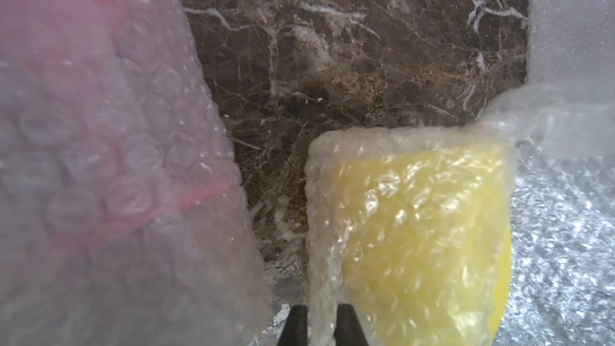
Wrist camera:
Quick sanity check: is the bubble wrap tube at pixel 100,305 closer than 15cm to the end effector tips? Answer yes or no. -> Yes
